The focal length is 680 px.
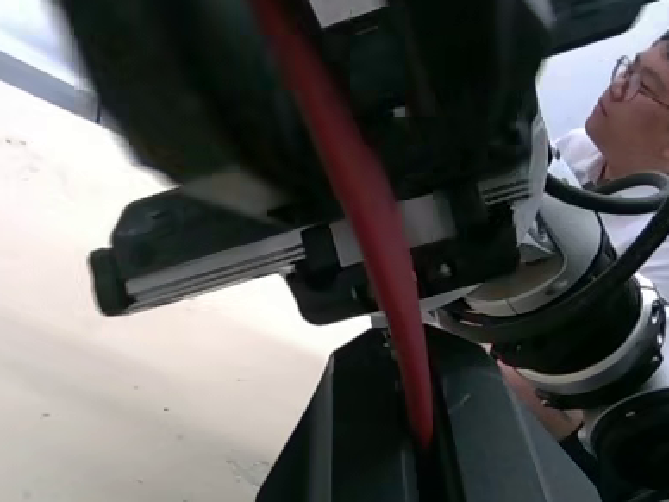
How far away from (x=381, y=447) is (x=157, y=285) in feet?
0.237

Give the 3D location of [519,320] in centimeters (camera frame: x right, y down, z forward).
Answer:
(6.5, 2.4, 23.8)

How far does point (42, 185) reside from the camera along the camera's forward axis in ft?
1.472

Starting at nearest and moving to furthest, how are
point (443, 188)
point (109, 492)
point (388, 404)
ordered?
point (388, 404), point (443, 188), point (109, 492)

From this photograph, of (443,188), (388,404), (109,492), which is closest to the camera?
(388,404)

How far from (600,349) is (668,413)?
44mm

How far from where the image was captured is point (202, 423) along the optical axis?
0.293 meters

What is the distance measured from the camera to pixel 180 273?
0.124 meters

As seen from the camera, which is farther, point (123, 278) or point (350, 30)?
point (123, 278)

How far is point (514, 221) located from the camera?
0.377ft

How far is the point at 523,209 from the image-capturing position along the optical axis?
0.377ft

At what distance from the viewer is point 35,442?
23.9cm

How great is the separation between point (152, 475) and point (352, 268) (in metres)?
0.174

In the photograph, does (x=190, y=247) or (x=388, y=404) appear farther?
(x=190, y=247)

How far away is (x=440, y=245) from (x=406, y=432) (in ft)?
0.164

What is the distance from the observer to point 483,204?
0.352 feet

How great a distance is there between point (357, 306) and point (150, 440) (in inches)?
7.10

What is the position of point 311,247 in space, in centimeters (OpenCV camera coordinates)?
(-0.4, 0.0, 11.4)

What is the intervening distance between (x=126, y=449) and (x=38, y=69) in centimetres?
73.5

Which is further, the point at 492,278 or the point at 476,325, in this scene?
the point at 476,325

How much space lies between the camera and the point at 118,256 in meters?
0.126

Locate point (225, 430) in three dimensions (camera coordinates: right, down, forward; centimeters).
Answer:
(-4.8, 7.8, 29.4)

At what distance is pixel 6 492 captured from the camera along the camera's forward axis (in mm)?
213
